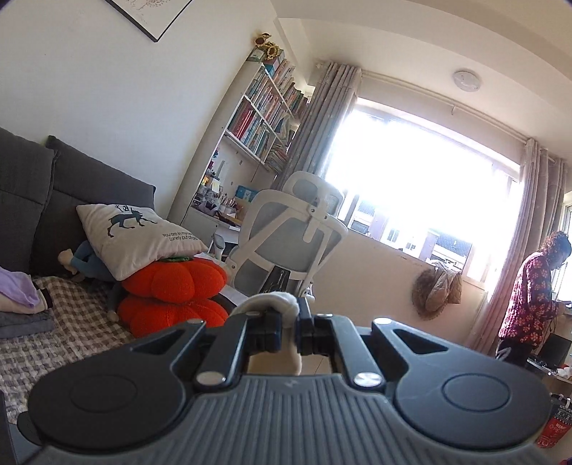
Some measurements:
Taking the spot at pixel (159,78) as the closer one, how much farther is the spot at pixel (231,224)? No need to be exact. Spell it out.
forty-nine centimetres
Under 20 centimetres from the camera, the spot at pixel (220,339)? Write 1 for yes and 0 for no.
1
Would you say the spot at pixel (513,228) or the spot at pixel (101,88) is farther from the camera?
the spot at pixel (513,228)
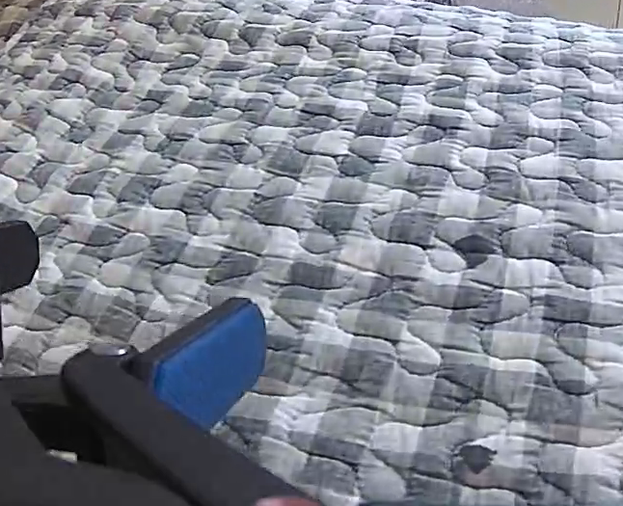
Under 10 centimetres from the camera, the spot at pixel (125,422)? Write 1 for yes and 0 for no.
1
Would you say the spot at pixel (615,80) or the spot at pixel (170,474) is farther from the camera?
the spot at pixel (615,80)
